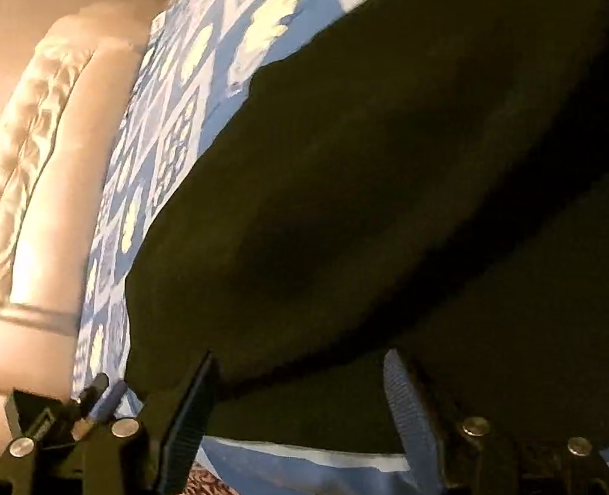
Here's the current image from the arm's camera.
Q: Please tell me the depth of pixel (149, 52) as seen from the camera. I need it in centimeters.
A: about 135.2 centimeters
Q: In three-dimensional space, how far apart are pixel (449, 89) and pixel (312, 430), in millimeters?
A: about 145 millimeters
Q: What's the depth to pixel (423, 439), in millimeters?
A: about 74 millimeters
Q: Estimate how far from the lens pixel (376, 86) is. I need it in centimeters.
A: about 14.5 centimeters
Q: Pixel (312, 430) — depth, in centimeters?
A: about 14.5 centimeters
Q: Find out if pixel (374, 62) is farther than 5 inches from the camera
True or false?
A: true
